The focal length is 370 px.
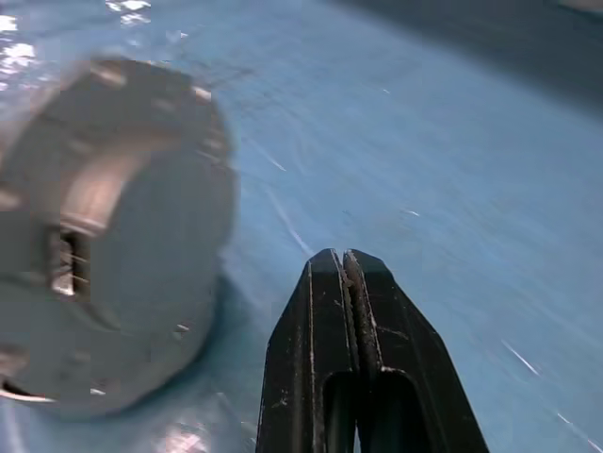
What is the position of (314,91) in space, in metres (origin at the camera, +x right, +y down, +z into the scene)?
(0.014, -0.109, 0.296)

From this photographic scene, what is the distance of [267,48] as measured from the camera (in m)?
0.346

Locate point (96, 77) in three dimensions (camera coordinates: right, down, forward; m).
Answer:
(-0.041, -0.031, 0.076)

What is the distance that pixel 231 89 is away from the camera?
300 mm

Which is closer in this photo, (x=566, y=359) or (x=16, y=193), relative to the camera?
(x=16, y=193)

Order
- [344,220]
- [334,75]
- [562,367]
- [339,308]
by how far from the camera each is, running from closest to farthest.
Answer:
[339,308], [562,367], [344,220], [334,75]

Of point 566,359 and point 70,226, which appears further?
point 566,359

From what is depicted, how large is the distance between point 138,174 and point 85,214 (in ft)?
0.047

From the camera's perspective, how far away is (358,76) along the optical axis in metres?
0.311

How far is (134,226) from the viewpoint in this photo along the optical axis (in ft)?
0.287

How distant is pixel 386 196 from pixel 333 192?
31 mm

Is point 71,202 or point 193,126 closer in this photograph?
point 71,202

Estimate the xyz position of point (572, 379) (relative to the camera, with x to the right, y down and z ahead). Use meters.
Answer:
(0.112, 0.062, 0.151)

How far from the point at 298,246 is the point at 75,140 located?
0.134 meters

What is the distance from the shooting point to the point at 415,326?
2.68 inches

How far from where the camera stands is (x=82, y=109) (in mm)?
75

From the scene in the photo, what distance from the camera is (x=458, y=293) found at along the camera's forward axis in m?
0.177

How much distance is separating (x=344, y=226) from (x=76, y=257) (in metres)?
0.147

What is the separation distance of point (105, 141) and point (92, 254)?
0.079ft

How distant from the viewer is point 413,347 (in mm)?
63

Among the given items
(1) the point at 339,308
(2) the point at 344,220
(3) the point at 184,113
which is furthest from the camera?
(2) the point at 344,220

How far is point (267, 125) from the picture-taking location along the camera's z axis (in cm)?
26.6

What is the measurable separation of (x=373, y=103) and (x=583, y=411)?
0.734 feet
